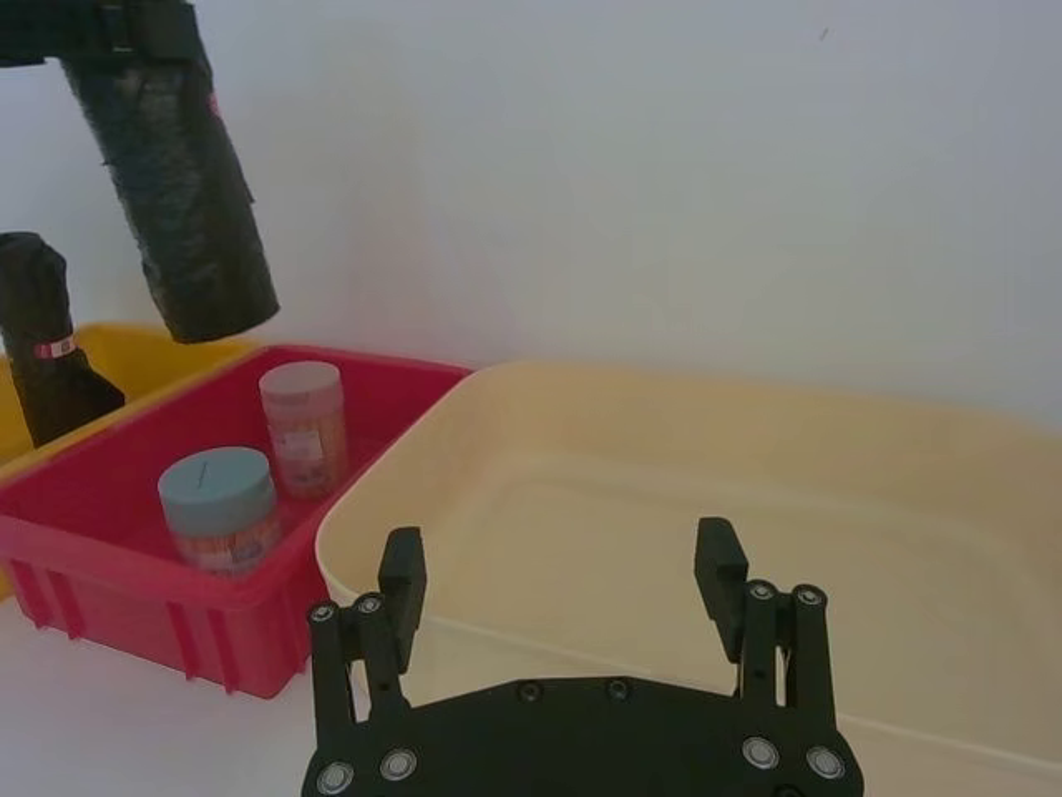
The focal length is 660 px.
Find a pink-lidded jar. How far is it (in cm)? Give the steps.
Pixel: (301, 391)
Endpoints: (270, 436), (344, 422)
Apparent span = sqrt((344 - 270)^2 + (436 - 422)^2) = 75 px
Actual span ≈ 4.6 cm
Distance = focal length * actual span / apparent span = 660 * 4.6 / 75 = 40.5 cm
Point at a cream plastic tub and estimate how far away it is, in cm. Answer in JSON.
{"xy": [558, 482], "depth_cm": 46.4}
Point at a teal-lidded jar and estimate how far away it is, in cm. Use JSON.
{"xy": [219, 493], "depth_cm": 30.1}
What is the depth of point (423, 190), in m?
0.459
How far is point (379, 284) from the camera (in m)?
0.501
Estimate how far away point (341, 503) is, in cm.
30.2
